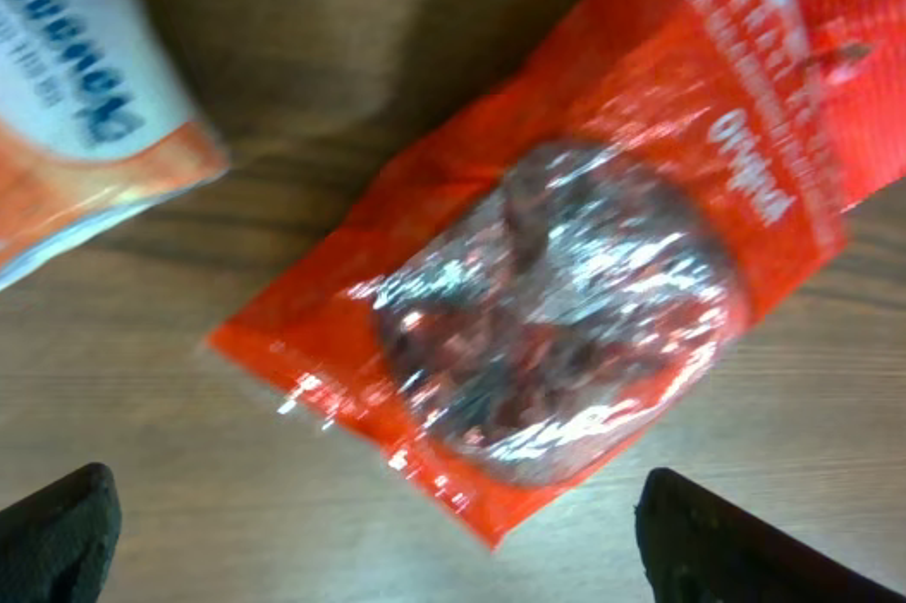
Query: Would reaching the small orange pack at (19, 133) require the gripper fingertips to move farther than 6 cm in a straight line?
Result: yes
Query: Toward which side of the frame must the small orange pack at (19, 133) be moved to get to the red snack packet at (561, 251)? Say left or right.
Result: right
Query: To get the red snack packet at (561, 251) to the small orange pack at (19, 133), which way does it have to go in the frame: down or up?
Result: up
